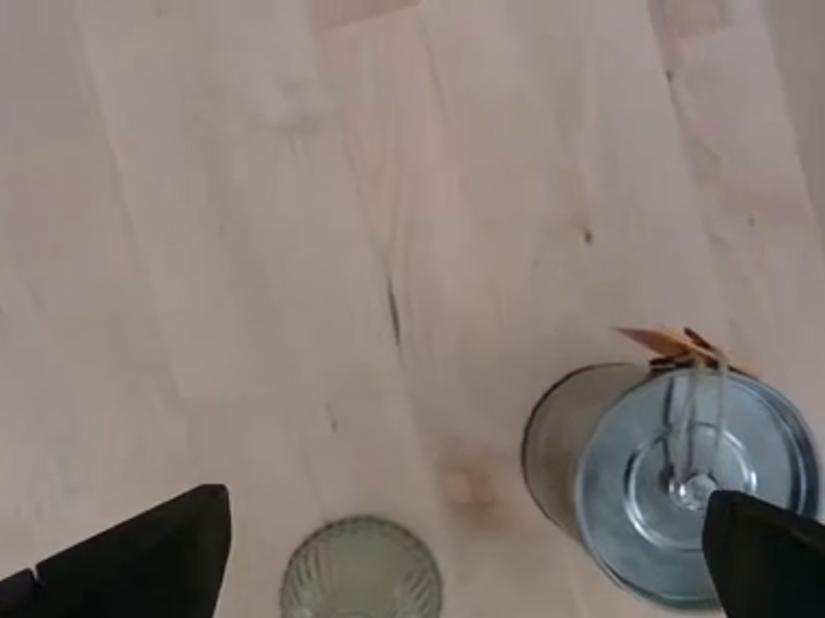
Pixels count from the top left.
Operator: How long is a straight line from the fingertips to the shiny silver holder at pixel 685,480 (meters)? Number only.
Robot: 0.130
